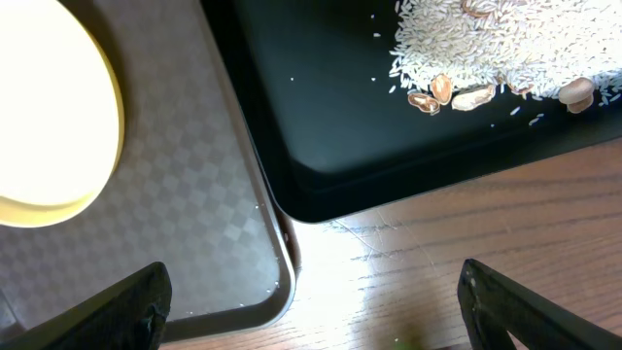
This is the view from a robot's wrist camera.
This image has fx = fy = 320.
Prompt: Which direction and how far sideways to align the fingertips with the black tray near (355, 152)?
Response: 3.3 cm to the right

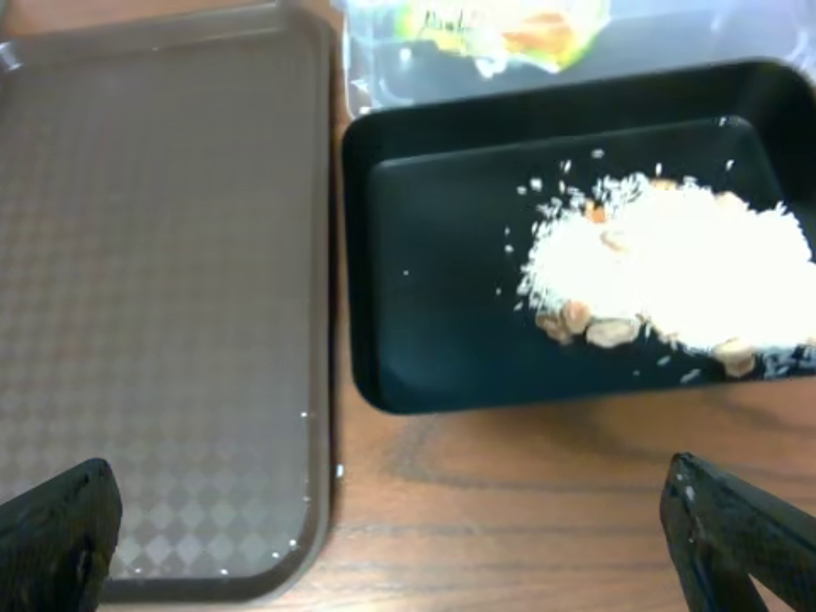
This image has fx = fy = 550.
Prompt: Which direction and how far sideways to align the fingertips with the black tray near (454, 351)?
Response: 4.2 cm to the right

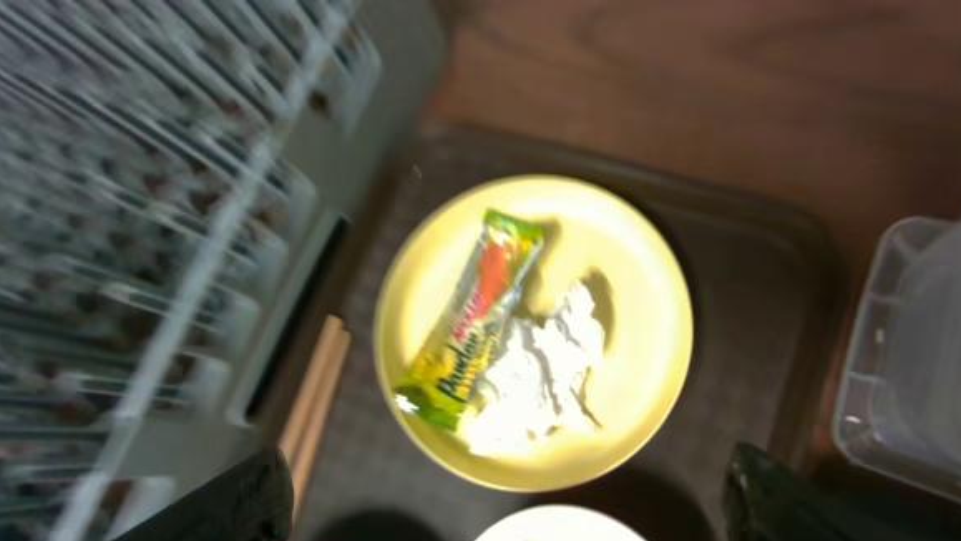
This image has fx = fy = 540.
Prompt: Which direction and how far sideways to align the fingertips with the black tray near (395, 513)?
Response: 6.2 cm to the left

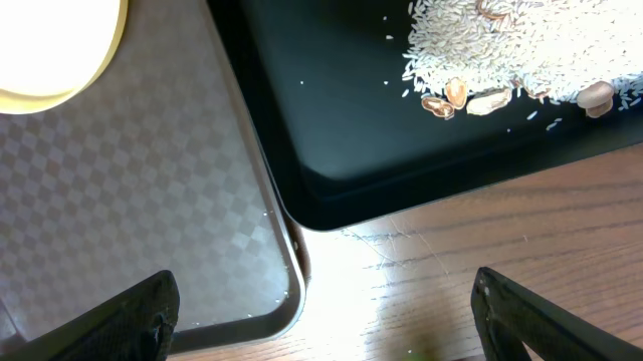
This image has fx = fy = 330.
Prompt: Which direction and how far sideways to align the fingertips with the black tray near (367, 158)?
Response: 3.3 cm to the right

